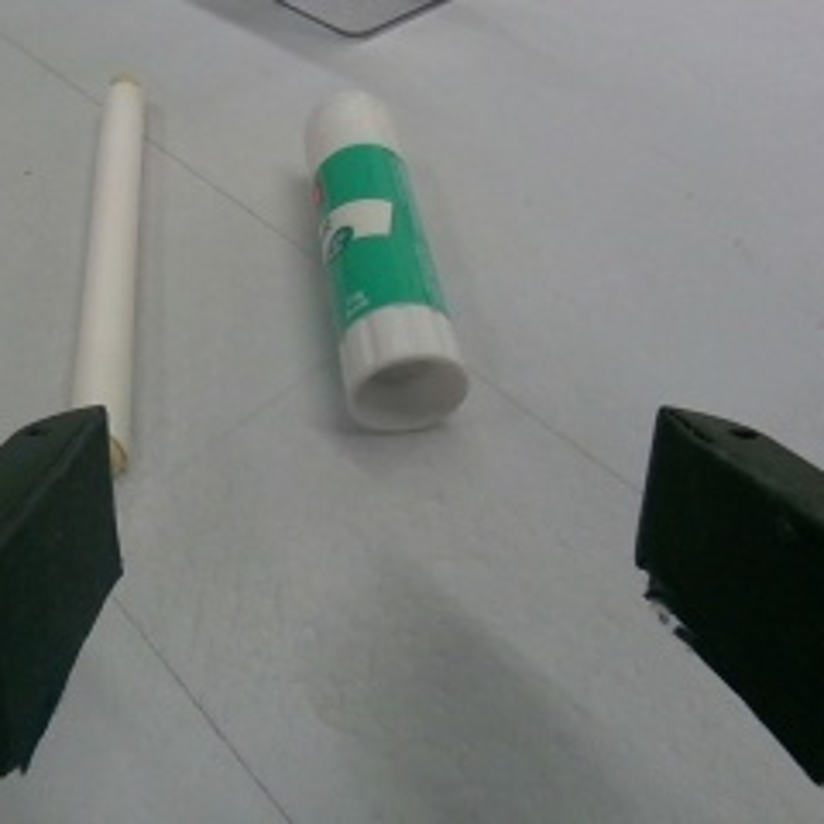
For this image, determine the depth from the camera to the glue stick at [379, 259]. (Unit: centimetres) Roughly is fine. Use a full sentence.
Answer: In camera coordinates, the glue stick at [379, 259] has a depth of 16 cm.
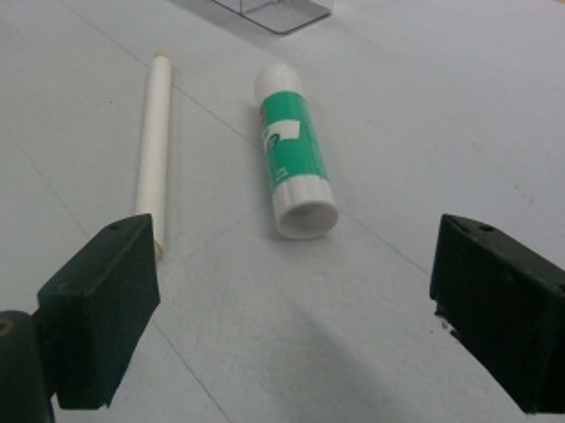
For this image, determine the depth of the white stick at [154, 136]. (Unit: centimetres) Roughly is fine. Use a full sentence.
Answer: In camera coordinates, the white stick at [154, 136] has a depth of 19 cm.
